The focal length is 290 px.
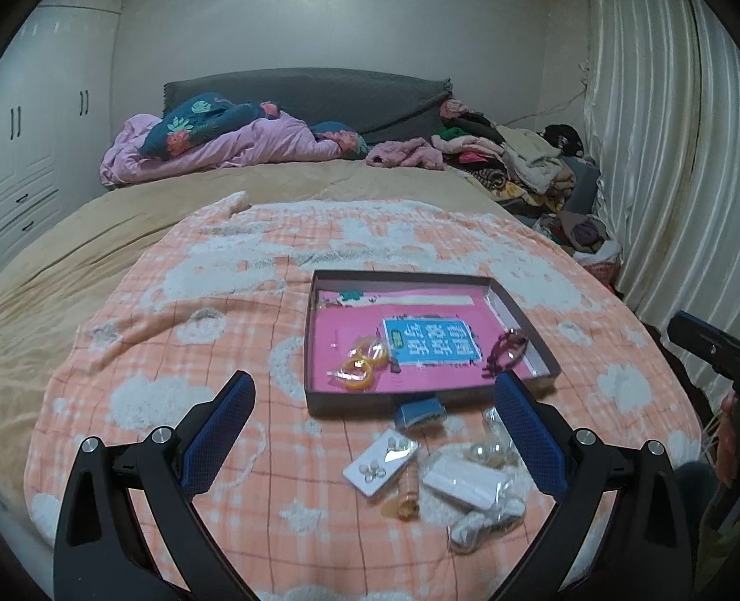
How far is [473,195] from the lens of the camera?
3.577 ft

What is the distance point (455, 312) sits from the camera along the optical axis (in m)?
0.445

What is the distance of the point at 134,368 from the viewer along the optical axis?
279 millimetres

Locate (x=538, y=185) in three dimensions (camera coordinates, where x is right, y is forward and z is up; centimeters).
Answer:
(103.3, 149.2, 70.3)

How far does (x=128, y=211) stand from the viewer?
0.738m

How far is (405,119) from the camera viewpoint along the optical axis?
1.791 metres

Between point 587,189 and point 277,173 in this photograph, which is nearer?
point 277,173

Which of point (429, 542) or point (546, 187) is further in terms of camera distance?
point (546, 187)

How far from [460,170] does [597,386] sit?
1608 mm

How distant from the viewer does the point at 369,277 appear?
0.455 m

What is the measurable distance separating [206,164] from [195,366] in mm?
1304

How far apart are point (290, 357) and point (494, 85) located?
2.538 meters

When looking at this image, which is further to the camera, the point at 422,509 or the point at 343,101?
the point at 343,101

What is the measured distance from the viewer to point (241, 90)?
5.024 ft

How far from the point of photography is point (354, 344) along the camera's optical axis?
0.364 m

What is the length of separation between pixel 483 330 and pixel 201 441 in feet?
1.346

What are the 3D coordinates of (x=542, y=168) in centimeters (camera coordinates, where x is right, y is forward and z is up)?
(106.8, 145.9, 81.2)
